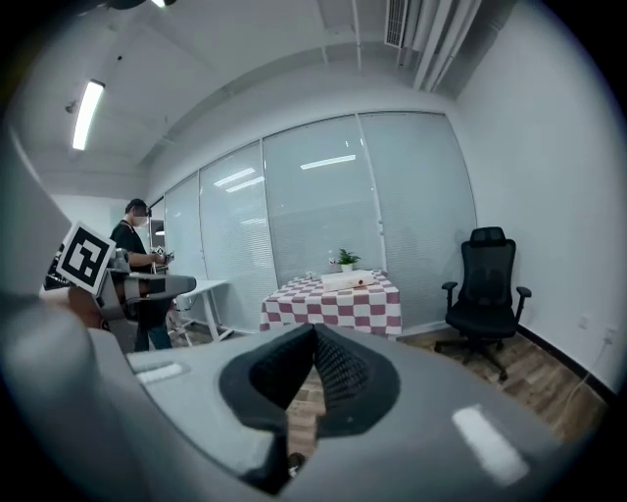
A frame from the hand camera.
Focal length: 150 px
How far does pixel (x=331, y=247) lie from the point of view of this shot in centimeters?
142 centimeters

For this image, determine the depth of pixel (x=260, y=126). Use centimeters.
150 centimeters

Check whether the distance from the camera to pixel (x=430, y=294) is below 60 centimeters. Answer yes or no.
no

In three-dimensional space, how far apart are pixel (x=430, y=294) and pixel (x=356, y=223) in centimeters?
104 centimeters

Compute the depth of pixel (x=325, y=261) in camera coordinates. Use centimeters.
144 centimeters

What is the distance between pixel (x=184, y=325) and pixel (x=325, y=261), measured point to point in centimeters?
256 centimeters

What is the depth value of pixel (x=373, y=170) in centimeters?
127 centimeters

Depth to pixel (x=356, y=223), please. Use centimeters.
135 centimeters

